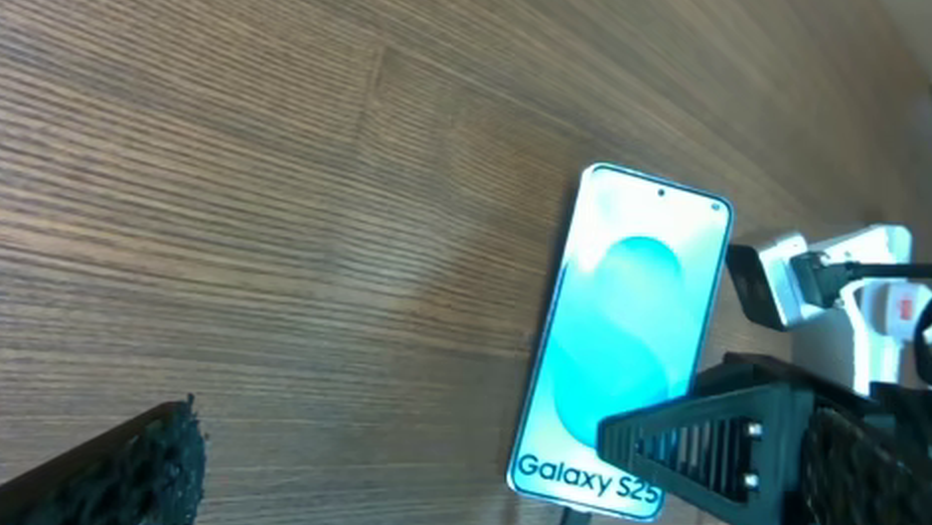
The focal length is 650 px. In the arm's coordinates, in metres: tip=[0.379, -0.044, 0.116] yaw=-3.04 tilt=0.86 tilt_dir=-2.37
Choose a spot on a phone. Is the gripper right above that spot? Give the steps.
Phone: pixel (648, 225)
Spot straight below the gripper: (211, 334)
Error right in the picture: about 0.170 m
Error up in the picture: about 0.035 m
Picture right, in the arm's axes = (cos(yaw), sin(yaw)) = (cos(-3.04), sin(-3.04)) = (-0.995, -0.101)
Picture up, in the arm's axes = (-sin(yaw), cos(yaw)) = (0.101, -0.995)
Move = error right * picture right + error up * picture up = 0.170 * (-0.995, -0.101) + 0.035 * (0.101, -0.995) = (-0.166, -0.052) m
Target = tip + move = (0.379, -0.044) + (-0.166, -0.052) = (0.213, -0.096) m
Length of the move = sqrt((-0.166)^2 + (-0.052)^2) = 0.174 m
Lined up (within 0.02 m)? 0.174 >= 0.02, so no
